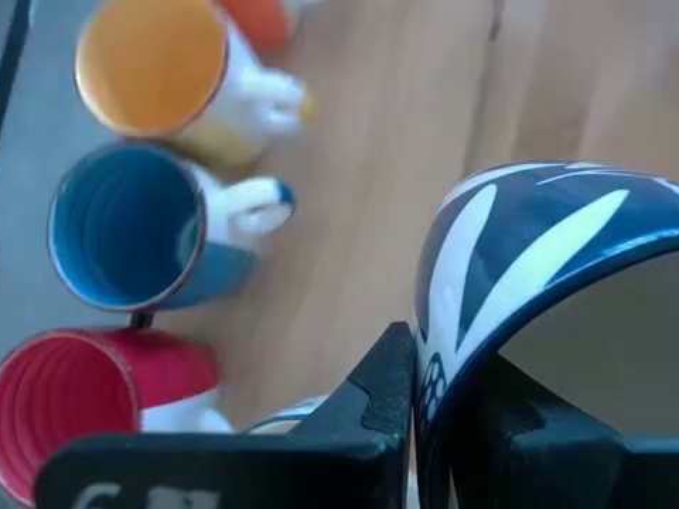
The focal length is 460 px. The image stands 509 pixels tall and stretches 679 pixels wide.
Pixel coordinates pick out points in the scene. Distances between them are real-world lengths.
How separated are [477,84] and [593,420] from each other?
0.29m

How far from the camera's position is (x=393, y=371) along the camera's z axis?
0.251ft

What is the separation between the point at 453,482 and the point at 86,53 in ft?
0.90

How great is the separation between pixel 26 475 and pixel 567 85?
42.1 cm

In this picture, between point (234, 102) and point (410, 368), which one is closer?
point (410, 368)

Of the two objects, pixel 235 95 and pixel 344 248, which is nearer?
pixel 235 95

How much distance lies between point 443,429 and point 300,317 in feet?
0.82

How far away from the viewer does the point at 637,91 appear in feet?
1.06

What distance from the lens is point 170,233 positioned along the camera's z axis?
0.997 ft

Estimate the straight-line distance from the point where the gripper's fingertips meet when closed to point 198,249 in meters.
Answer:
0.15

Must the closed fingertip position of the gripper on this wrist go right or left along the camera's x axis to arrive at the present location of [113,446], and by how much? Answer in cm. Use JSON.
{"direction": "left", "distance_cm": 3.7}

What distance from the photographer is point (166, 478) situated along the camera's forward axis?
0.121 ft

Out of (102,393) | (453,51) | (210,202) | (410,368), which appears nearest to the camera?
(410,368)

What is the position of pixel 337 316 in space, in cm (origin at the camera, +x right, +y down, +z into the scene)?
(-0.1, 4.2, 31.4)

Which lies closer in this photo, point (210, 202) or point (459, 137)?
point (210, 202)

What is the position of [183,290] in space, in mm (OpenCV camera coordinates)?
(-77, 18, 233)

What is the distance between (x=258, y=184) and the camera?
251mm

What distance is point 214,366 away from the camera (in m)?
0.32

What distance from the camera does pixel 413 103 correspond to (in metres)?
0.32

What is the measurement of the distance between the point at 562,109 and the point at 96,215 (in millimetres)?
323

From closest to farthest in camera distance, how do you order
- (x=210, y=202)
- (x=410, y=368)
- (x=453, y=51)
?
(x=410, y=368), (x=210, y=202), (x=453, y=51)

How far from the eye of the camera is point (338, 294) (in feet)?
1.03

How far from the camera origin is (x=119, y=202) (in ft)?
0.87

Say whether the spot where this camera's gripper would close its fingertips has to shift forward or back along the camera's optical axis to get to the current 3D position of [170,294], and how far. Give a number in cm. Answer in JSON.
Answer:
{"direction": "forward", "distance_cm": 11.9}

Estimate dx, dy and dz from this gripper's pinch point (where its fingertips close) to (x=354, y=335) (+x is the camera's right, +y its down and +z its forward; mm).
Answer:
(-9, 35, 202)

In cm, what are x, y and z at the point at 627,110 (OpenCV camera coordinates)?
(21.5, -10.8, 32.4)
